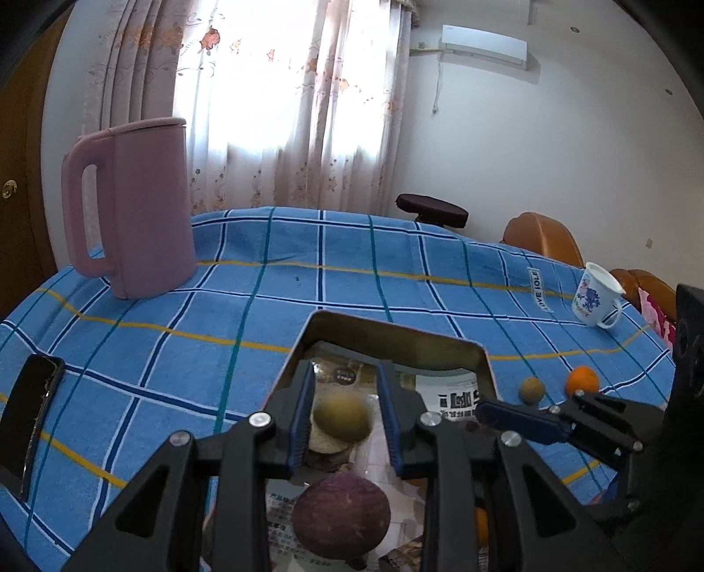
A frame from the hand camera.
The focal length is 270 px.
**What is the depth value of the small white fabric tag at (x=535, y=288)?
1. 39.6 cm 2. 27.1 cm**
1

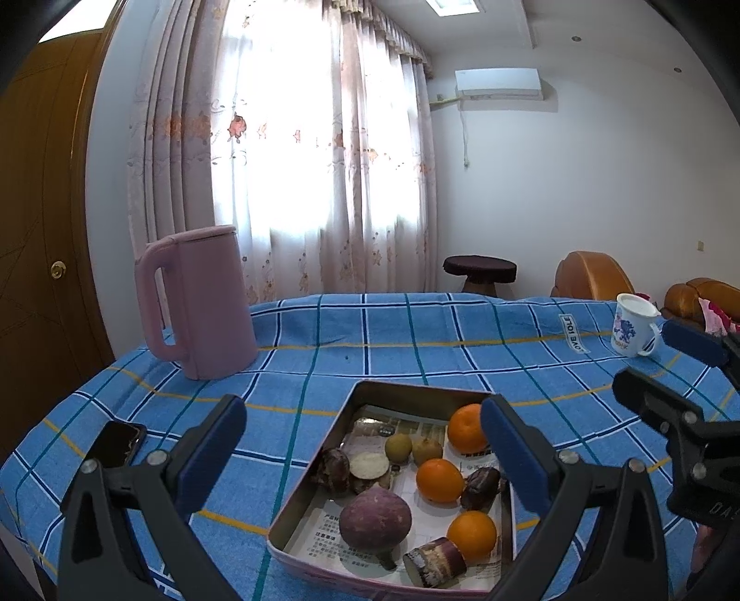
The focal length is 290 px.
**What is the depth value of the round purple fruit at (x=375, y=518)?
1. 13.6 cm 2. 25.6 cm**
1

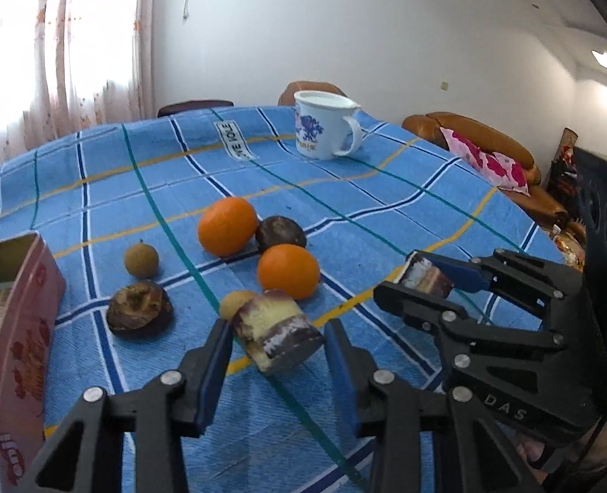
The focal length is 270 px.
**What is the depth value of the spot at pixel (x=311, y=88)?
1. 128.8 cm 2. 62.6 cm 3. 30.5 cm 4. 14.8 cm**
1

